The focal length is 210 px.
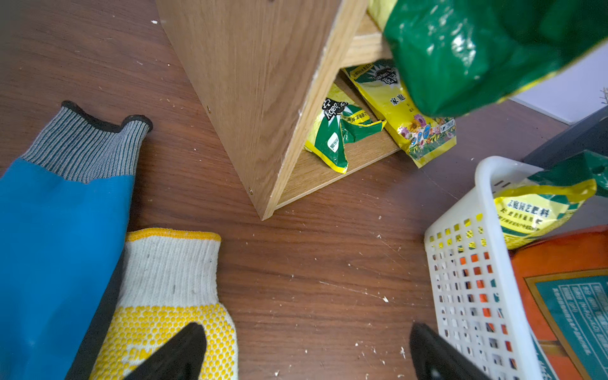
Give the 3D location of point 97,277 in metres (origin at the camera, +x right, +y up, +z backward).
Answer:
(-0.149, -0.051, -0.153)

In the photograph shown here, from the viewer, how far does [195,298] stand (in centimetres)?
17.3

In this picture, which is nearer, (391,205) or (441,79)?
(441,79)

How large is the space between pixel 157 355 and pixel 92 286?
12.9cm

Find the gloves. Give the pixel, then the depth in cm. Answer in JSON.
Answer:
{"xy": [170, 280], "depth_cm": 17.3}

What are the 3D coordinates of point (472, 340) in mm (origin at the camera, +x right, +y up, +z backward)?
(149, -115, -187)

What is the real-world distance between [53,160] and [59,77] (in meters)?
0.104

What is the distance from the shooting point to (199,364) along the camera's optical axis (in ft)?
0.284

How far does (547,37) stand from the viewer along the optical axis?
2.18 inches

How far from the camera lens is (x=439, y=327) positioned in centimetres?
23.5

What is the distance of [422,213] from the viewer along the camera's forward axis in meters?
0.290

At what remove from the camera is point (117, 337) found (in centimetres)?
15.1

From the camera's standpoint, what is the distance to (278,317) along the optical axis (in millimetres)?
197

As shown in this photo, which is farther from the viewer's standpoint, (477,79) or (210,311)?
(210,311)

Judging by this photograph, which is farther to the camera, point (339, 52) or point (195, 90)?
point (195, 90)

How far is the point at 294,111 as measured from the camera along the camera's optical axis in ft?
0.314

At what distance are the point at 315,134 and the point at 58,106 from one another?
245mm

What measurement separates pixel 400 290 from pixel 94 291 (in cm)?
27.6
